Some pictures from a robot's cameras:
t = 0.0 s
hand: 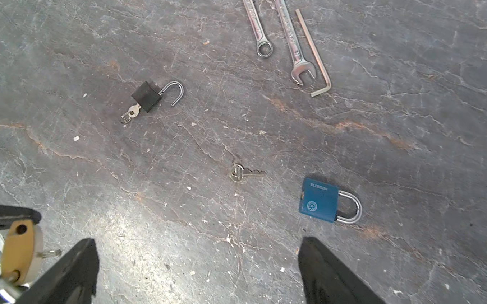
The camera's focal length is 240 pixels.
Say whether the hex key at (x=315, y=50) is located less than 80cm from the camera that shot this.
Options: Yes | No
Yes
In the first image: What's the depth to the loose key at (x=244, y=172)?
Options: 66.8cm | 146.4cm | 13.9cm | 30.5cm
30.5cm
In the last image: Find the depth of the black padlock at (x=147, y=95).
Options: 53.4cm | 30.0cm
30.0cm
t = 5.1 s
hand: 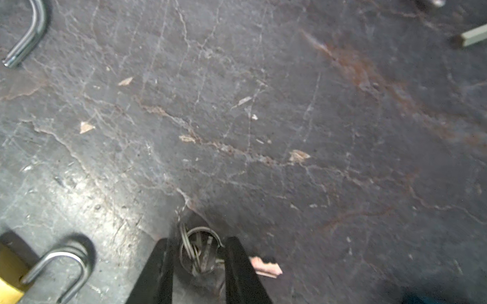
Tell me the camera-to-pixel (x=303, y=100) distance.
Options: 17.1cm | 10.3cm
10.3cm
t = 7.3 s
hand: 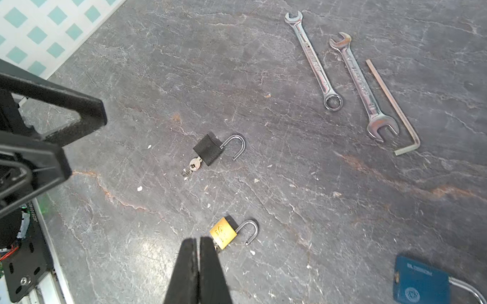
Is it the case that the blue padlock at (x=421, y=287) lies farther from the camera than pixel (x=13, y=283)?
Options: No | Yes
No
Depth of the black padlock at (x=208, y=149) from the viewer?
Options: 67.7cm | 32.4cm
32.4cm
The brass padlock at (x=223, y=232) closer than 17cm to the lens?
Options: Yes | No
No
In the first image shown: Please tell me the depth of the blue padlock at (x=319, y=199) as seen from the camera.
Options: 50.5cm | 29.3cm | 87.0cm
29.3cm
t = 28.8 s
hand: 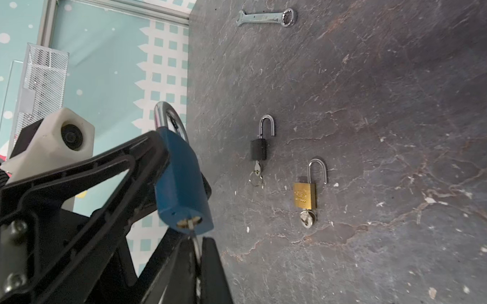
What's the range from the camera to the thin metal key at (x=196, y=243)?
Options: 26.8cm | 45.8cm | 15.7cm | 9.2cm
9.2cm
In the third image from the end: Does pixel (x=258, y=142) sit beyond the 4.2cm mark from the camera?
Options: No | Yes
Yes
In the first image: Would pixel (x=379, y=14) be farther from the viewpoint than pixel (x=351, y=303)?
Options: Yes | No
Yes
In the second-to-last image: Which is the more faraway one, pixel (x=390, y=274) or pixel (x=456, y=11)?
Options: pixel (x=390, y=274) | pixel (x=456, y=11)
pixel (x=456, y=11)
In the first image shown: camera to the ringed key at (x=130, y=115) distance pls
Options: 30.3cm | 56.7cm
30.3cm
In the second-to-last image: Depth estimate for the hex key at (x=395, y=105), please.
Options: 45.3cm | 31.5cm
31.5cm
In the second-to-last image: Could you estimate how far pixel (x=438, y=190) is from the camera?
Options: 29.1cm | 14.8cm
29.1cm
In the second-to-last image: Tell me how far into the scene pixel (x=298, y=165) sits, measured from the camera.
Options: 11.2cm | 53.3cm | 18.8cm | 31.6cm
31.6cm
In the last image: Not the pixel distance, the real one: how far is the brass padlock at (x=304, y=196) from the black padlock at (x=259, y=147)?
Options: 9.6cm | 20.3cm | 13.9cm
9.6cm
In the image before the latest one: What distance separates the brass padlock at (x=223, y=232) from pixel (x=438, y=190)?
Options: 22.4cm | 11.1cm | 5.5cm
22.4cm
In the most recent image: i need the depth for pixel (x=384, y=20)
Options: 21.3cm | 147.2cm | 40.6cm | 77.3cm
21.3cm
